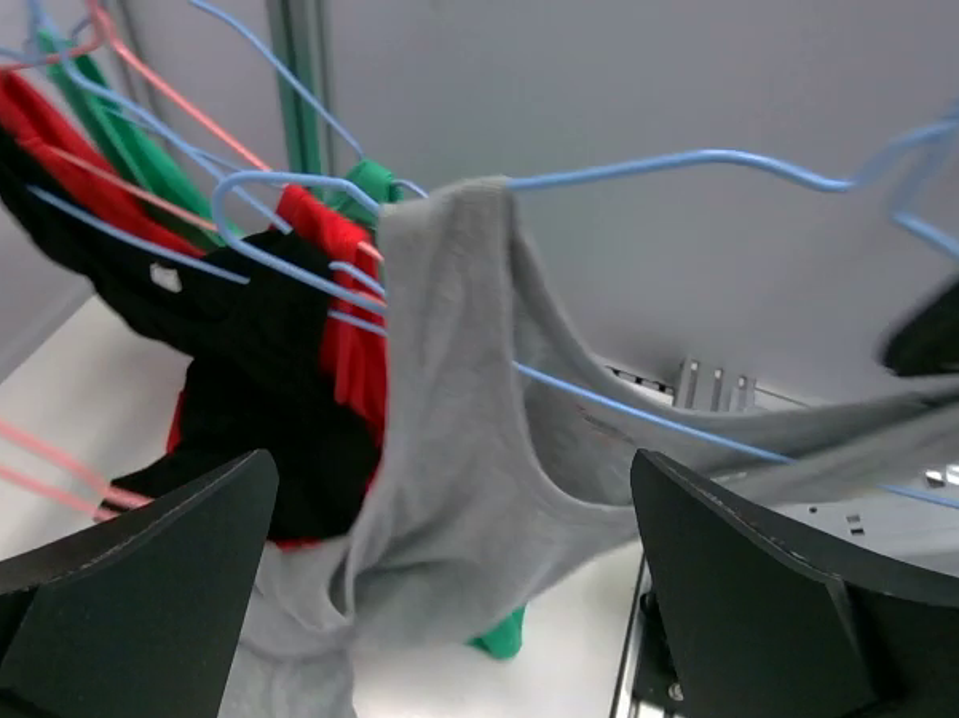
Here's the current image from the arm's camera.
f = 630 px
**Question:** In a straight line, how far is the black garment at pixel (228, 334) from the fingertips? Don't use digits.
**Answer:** thirty-four centimetres

